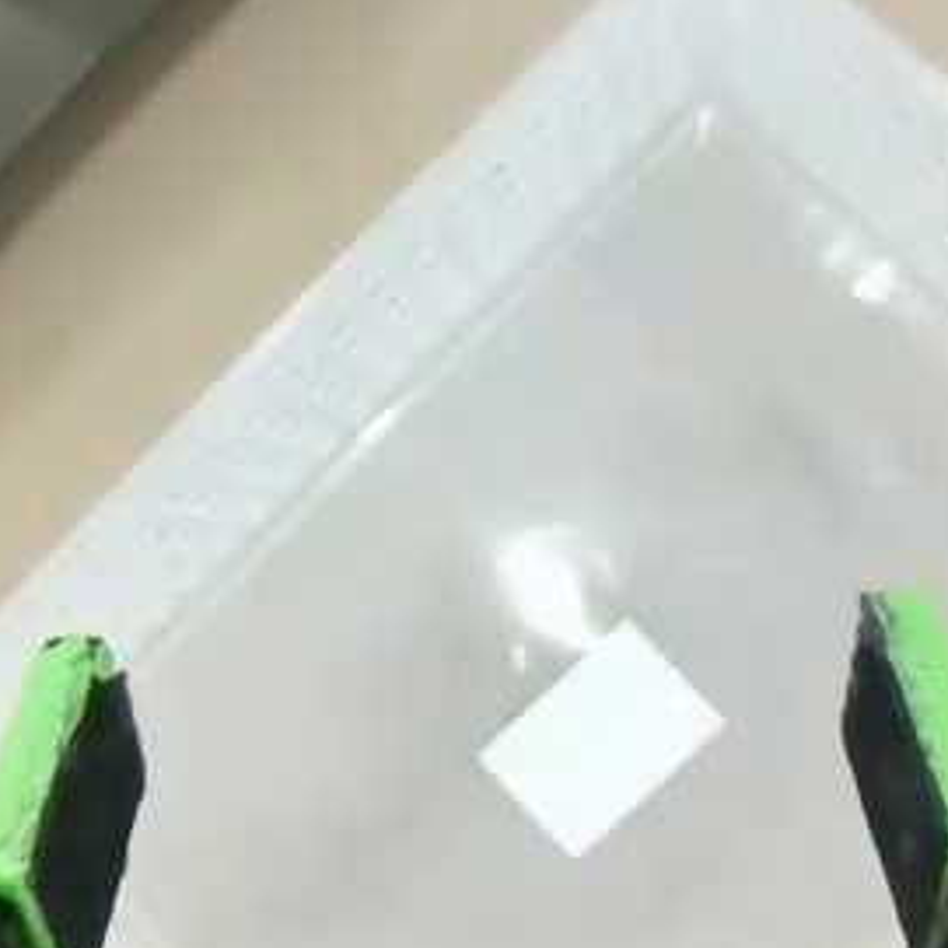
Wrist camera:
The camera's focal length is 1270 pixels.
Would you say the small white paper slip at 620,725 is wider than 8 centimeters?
No

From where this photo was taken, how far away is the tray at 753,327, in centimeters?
30.7 centimeters

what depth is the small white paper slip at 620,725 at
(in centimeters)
30.0 centimeters

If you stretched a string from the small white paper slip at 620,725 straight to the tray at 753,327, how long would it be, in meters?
0.103 meters

